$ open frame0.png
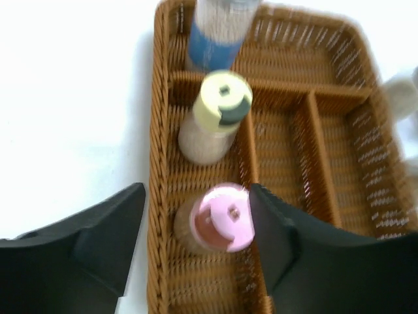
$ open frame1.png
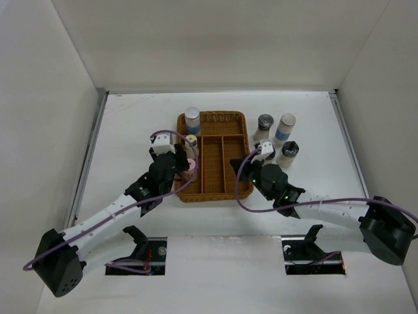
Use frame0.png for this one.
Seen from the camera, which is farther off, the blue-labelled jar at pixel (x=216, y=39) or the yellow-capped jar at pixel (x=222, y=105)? the blue-labelled jar
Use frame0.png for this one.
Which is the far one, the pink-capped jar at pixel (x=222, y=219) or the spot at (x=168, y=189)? the spot at (x=168, y=189)
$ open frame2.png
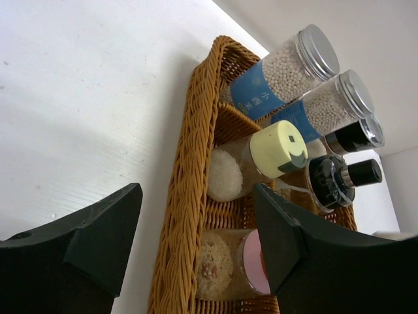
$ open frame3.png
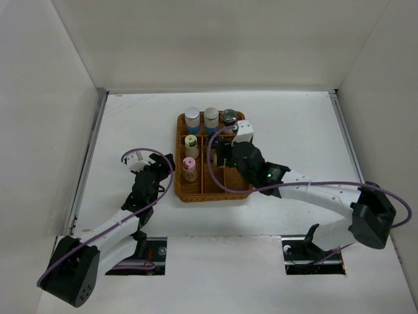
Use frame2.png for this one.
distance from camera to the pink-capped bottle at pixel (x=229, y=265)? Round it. 20 cm
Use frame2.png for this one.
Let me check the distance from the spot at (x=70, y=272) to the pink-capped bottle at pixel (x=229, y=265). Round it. 14 cm
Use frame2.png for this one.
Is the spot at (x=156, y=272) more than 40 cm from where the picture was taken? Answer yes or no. no
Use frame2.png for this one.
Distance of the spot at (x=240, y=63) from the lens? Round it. 36 cm
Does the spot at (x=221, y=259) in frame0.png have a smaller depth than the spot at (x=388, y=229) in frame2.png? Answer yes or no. yes
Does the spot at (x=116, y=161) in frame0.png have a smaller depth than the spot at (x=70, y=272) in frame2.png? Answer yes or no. no
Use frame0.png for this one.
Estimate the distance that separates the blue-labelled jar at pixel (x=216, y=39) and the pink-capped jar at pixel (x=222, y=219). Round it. 18 cm
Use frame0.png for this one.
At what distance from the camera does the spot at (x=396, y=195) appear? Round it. 30 cm
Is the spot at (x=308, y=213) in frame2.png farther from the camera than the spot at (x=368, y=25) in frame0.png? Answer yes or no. no
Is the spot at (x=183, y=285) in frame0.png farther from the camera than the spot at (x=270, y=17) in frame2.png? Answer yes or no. no
